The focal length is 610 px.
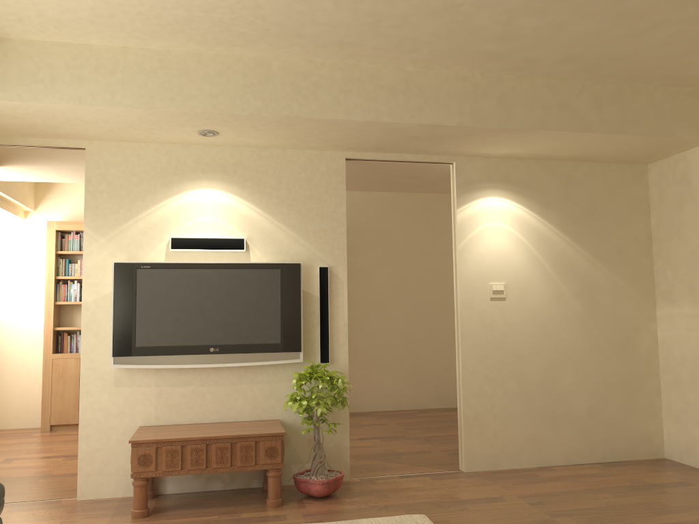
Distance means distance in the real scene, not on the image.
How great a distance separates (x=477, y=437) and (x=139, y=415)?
8.66 ft

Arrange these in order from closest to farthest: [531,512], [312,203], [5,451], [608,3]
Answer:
[608,3] → [531,512] → [312,203] → [5,451]

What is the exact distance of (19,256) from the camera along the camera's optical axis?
7.33m

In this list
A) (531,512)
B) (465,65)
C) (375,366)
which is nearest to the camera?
(531,512)

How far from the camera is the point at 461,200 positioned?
5087 millimetres

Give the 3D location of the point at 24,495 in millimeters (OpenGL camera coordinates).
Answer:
(-2366, -1704, -4413)

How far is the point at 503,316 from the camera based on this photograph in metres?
5.07

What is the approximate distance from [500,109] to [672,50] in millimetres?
1151

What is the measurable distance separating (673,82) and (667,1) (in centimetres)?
138

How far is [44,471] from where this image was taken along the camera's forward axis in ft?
16.7

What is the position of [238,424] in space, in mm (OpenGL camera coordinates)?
(-807, -1185, -4406)

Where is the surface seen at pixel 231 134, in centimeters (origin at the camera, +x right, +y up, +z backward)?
(-86, 93, -442)

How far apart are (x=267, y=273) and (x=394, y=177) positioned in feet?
6.19

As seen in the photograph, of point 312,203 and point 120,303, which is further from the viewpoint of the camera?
point 312,203

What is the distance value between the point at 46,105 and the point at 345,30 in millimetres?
1903

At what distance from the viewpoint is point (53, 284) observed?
23.3ft

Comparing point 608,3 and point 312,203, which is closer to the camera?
point 608,3

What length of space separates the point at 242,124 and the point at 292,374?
191 centimetres

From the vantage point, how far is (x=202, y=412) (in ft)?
14.8

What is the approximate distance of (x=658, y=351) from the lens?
5.35 metres

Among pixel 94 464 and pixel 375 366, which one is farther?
pixel 375 366

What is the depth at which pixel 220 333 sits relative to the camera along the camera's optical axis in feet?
14.7

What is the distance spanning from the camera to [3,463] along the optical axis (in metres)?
5.41
